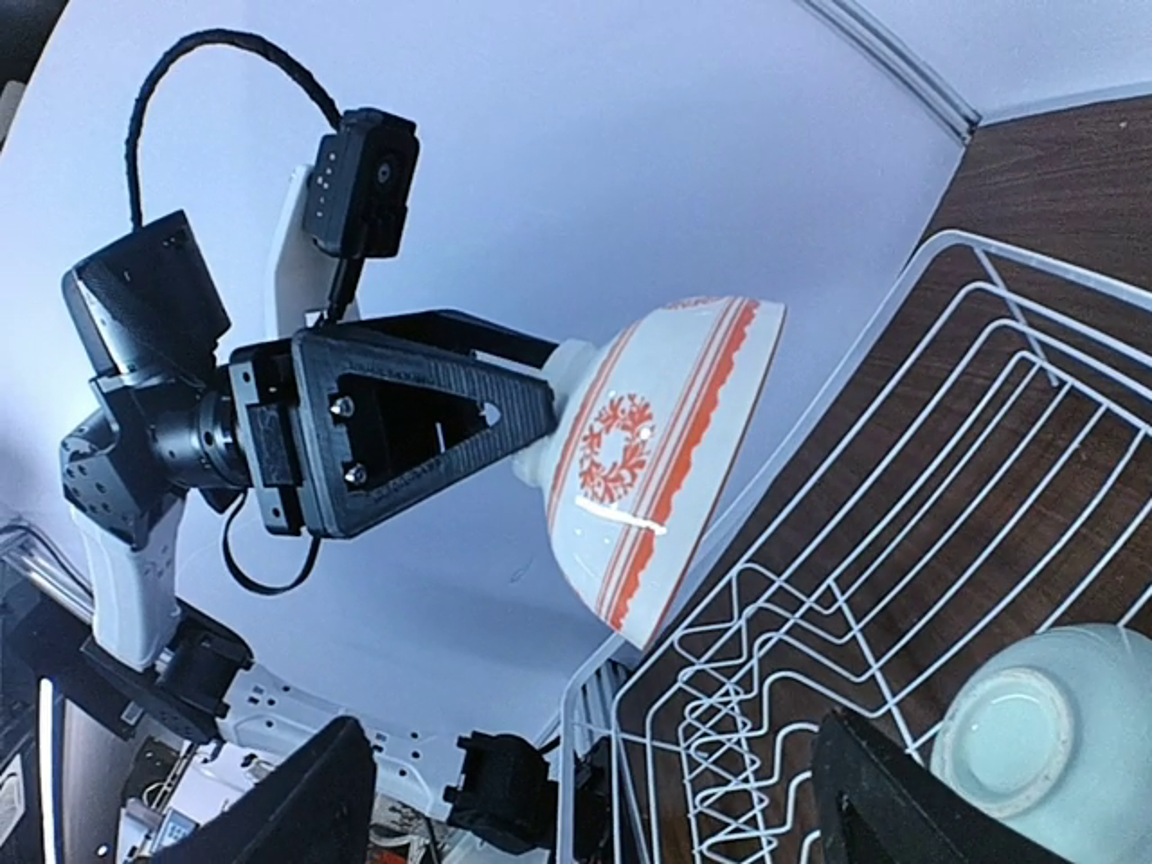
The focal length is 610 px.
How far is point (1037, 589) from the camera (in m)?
0.245
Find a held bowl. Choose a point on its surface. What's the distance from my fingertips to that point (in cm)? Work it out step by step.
Where the fingertips would meet: pixel (594, 755), depth ≈ 9.2 cm
Held bowl: pixel (657, 452), depth ≈ 13.9 cm
Forward = object depth - fingertip depth = 13.9 - 9.2 = 4.7 cm
Right of the fingertips ≈ 1.5 cm
Down from the fingertips ≈ -4.9 cm
Total distance = √(forward² + right² + down²) = √(4.7² + 1.5² + (-4.9)²) = 7.0 cm
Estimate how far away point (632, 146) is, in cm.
51.6
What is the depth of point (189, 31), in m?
0.434
